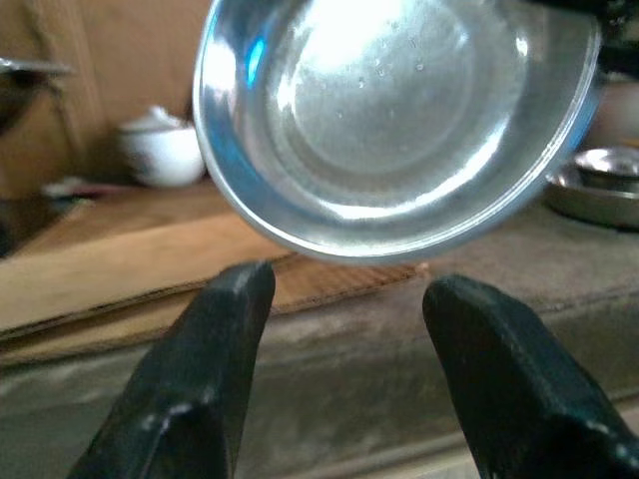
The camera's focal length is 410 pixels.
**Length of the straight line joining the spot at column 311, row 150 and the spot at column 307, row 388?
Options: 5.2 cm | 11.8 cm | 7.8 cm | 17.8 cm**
11.8 cm

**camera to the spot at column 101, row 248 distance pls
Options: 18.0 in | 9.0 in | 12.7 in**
12.7 in

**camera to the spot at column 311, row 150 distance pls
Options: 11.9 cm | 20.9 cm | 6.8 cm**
20.9 cm

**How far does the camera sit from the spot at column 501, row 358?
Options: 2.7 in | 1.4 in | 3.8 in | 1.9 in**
2.7 in

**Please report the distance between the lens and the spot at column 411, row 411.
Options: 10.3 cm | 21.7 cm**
21.7 cm

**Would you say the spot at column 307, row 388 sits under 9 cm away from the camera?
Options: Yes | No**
No

